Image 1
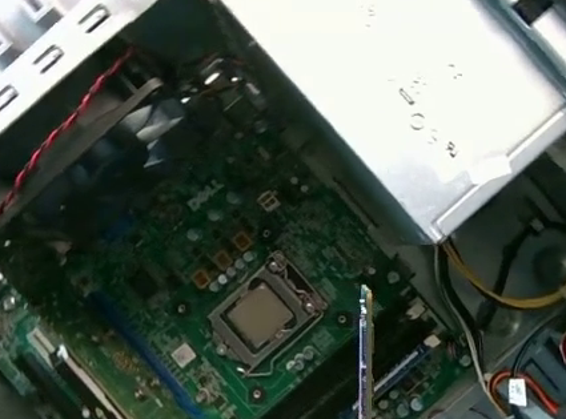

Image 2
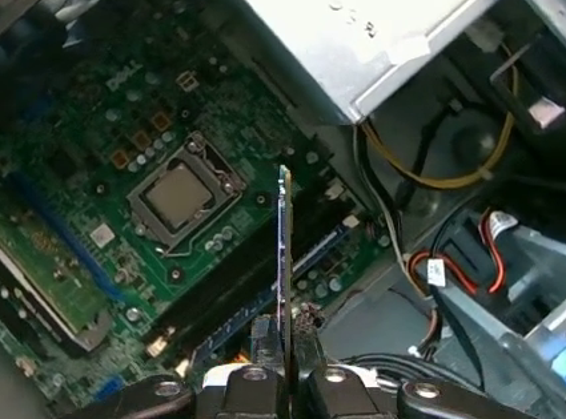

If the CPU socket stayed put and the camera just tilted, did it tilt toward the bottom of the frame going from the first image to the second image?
yes
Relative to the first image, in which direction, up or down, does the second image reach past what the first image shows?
down
